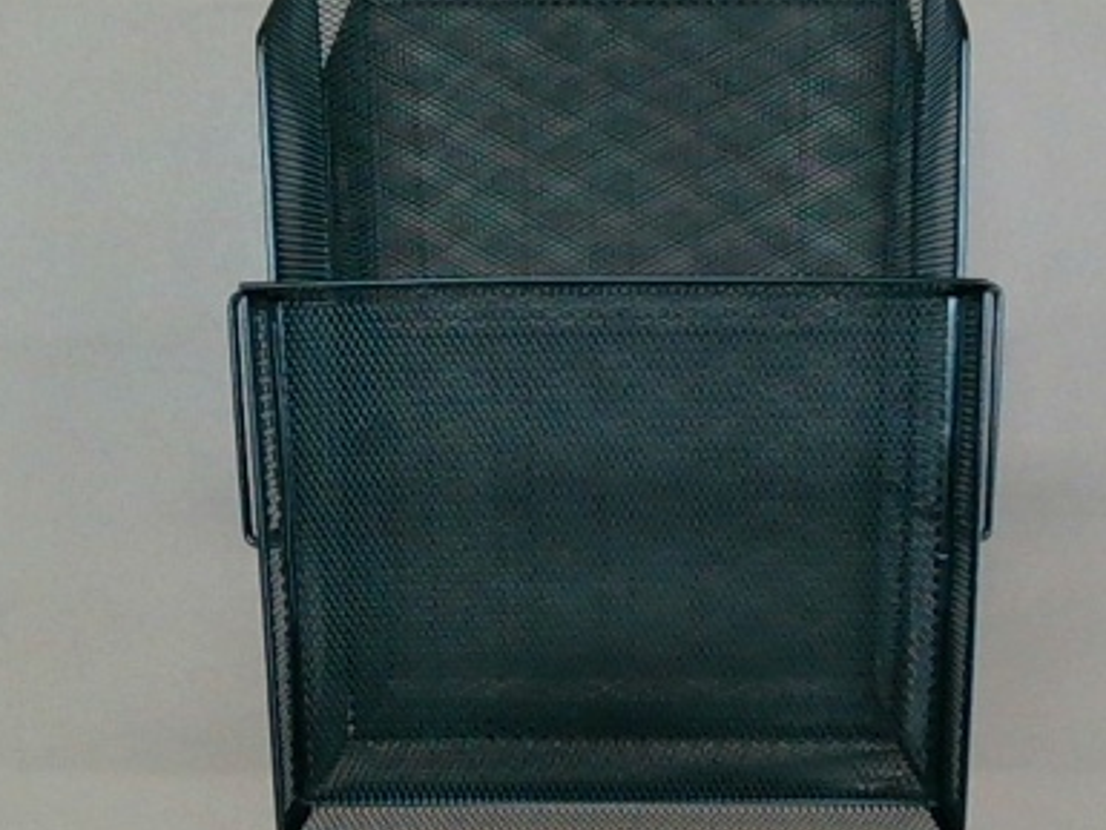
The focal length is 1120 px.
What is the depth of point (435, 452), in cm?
52.4
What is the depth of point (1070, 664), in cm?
54.3
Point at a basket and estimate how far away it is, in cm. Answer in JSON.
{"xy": [619, 360], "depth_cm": 51.8}
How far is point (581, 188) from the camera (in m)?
0.508
